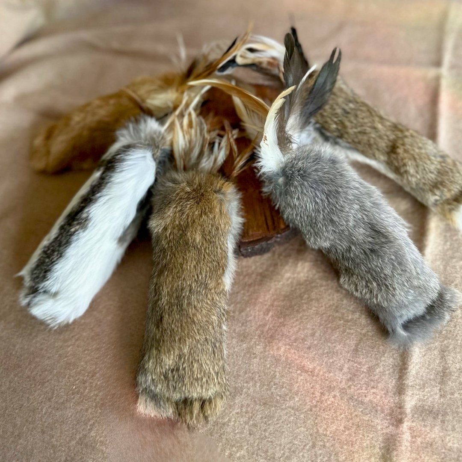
What's the camera's distance to the fluffy white fur at (97,233)?
=> I'd estimate 36.9 centimeters.
Along the viewing direction, how far away is the white feather at (270,139)?
=> Roughly 35.9 centimeters.
How much distance separates the camera from the brown and white fur toy at (190,280)?
=> I'd estimate 34.9 centimeters.
